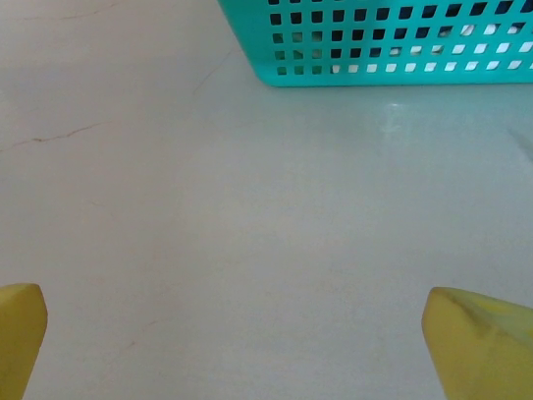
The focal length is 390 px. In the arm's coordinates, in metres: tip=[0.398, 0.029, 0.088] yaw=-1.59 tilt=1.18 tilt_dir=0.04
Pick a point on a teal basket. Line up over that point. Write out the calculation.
Teal basket: pixel (389, 20)
Spot straight below the gripper: (262, 376)
Offset right in the picture ≈ 0.076 m
Offset up in the picture ≈ 0.146 m
Picture right, in the arm's axes = (cos(yaw), sin(yaw)) = (cos(-1.59), sin(-1.59)) = (-0.019, -1.000)
Picture up, in the arm's axes = (-sin(yaw), cos(yaw)) = (1.000, -0.019)
Move = offset right × picture right + offset up × picture up = 0.076 × (-0.019, -1.000) + 0.146 × (1.000, -0.019) = (0.145, -0.079) m
Target = tip + move = (0.398, 0.029) + (0.145, -0.079) = (0.543, -0.050) m
Length of the move = √(0.145² + (-0.079)²) = 0.165 m
Lined up to begin with (within 0.02 m)? 0.165 ≥ 0.02, so no
